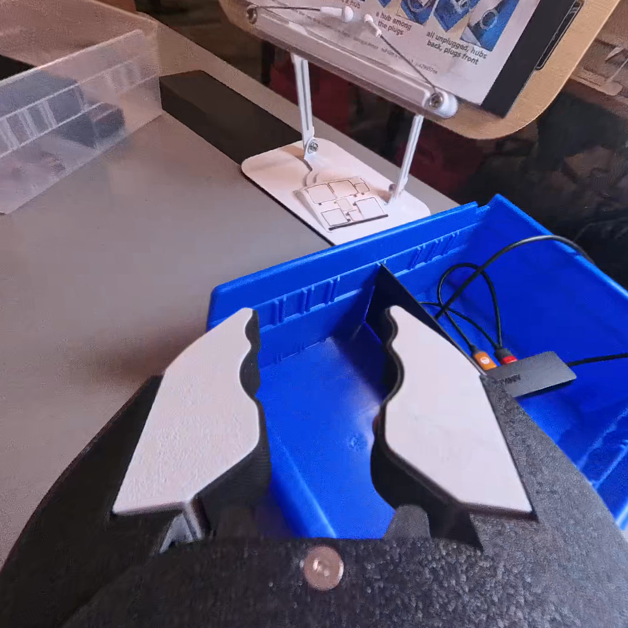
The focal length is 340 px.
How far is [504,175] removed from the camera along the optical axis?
2038 mm

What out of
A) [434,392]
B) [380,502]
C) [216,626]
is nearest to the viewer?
[216,626]

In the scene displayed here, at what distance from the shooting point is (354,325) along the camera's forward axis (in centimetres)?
32.2

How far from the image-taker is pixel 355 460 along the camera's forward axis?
0.25 meters

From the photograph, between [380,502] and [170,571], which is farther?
[380,502]

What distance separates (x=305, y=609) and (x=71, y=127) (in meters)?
0.48

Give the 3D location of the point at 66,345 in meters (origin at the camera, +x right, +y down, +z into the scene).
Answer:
(-0.196, 0.026, 0.272)

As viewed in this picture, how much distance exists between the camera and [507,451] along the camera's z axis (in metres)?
0.07

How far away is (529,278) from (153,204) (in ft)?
1.31

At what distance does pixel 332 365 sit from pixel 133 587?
0.25 meters

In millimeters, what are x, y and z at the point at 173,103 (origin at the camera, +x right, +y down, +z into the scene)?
(-210, -314, 532)

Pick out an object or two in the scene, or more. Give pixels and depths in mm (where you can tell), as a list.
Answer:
- orange plug (484, 361)
- blue bin (598, 309): 272 mm
- black divider (399, 291): 265 mm
- flat black hub (537, 374): 272 mm

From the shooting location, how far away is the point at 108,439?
7.3 centimetres

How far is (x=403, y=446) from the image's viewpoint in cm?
7.0

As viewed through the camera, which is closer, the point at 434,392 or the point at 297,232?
the point at 434,392

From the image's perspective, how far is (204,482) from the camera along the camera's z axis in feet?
0.21

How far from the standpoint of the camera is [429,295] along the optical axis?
365mm

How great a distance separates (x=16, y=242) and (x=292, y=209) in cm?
27.4
